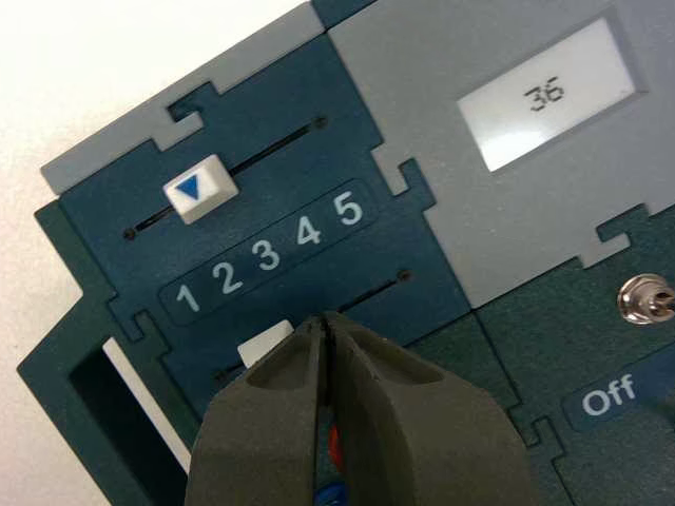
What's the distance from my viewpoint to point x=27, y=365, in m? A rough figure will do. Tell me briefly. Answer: Around 0.15 metres.
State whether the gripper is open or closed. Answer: The gripper is closed, or very nearly so.
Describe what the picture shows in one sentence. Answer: A dark gripper reaches over a task board of interlocking blue, grey and green panels, with white sliders, a row of numerals, a small display screen and a silver toggle switch.
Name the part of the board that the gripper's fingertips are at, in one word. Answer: Slider
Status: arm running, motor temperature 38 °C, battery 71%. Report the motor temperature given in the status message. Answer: The motor temperature is 38 °C.
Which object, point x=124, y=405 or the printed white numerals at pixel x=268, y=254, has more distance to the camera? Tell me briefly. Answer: Point x=124, y=405, I'd say.
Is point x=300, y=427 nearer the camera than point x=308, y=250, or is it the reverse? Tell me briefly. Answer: Going with point x=300, y=427.
